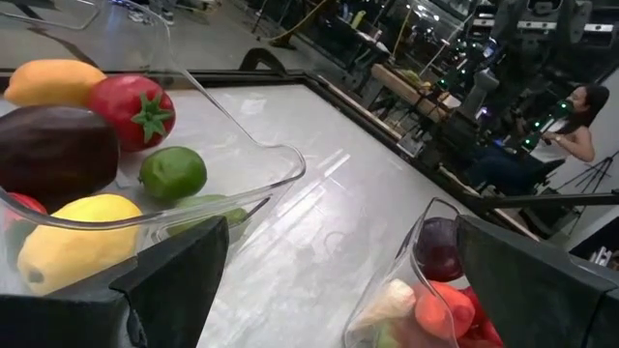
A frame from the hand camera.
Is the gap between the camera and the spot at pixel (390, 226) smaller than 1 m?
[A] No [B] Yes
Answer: [B]
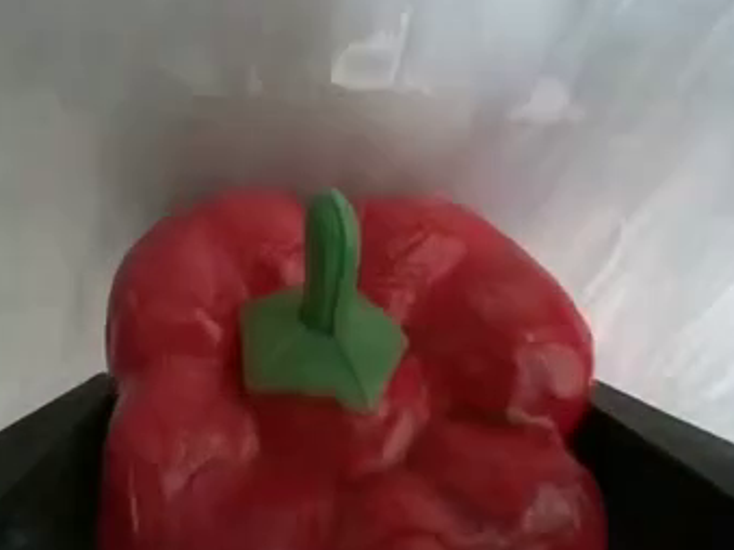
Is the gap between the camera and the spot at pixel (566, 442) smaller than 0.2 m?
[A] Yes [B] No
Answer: [A]
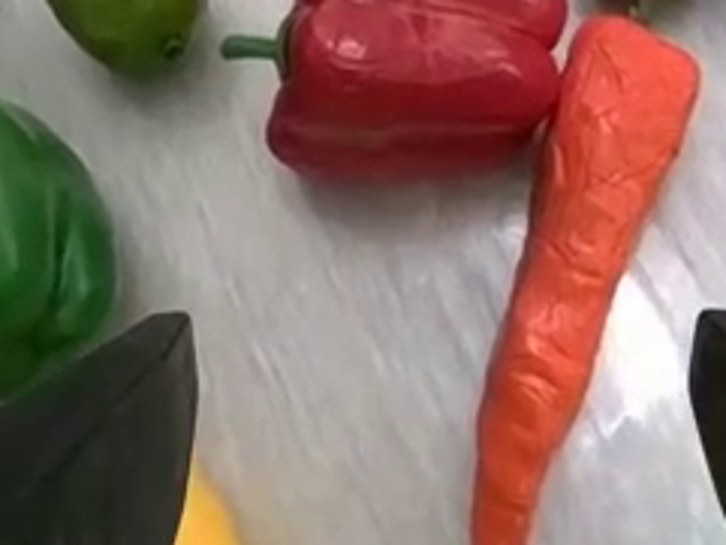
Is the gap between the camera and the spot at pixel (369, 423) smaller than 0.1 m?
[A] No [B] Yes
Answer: [A]
